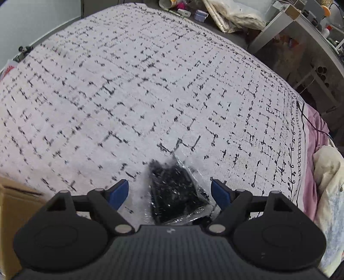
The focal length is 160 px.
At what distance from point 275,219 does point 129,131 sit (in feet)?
0.59

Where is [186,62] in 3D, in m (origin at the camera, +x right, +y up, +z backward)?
(0.033, 0.159, -0.284)

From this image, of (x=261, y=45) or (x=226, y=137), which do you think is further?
(x=261, y=45)

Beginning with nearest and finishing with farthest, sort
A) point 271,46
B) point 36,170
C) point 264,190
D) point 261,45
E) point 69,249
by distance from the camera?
point 69,249
point 36,170
point 264,190
point 261,45
point 271,46

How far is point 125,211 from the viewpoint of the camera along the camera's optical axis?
0.16m

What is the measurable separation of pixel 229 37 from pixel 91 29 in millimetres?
466

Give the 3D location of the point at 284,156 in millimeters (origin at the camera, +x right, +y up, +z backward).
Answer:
(211, -23, -242)

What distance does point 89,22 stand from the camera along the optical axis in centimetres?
28.5

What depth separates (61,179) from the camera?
0.517ft

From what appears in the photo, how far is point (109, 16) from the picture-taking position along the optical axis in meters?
0.31

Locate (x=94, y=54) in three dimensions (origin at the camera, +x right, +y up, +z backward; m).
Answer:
(-0.143, 0.168, -0.242)

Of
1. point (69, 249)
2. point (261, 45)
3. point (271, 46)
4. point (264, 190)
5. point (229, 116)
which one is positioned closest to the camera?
point (69, 249)

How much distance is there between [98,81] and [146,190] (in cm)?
17.7

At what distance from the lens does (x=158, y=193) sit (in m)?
0.15

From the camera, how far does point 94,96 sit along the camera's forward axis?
0.678ft

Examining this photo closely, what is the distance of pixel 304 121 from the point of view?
0.33 meters

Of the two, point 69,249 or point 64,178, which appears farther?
point 64,178

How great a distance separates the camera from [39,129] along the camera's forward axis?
172 mm

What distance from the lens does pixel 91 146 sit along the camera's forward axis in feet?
0.59

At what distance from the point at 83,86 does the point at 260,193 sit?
30.5cm

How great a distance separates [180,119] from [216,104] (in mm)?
77

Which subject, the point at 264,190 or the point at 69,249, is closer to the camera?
the point at 69,249

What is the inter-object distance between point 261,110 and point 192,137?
0.17m
